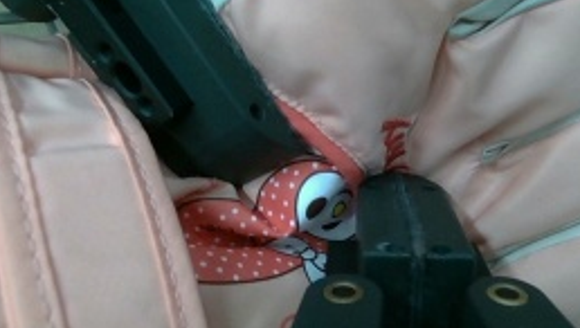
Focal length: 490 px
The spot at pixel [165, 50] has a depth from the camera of 8.2 cm.
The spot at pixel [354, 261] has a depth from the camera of 8.6 cm.
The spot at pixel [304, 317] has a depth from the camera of 6.4 cm.
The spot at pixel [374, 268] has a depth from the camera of 7.3 cm.
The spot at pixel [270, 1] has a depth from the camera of 9.6 cm.
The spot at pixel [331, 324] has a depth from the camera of 6.2 cm.
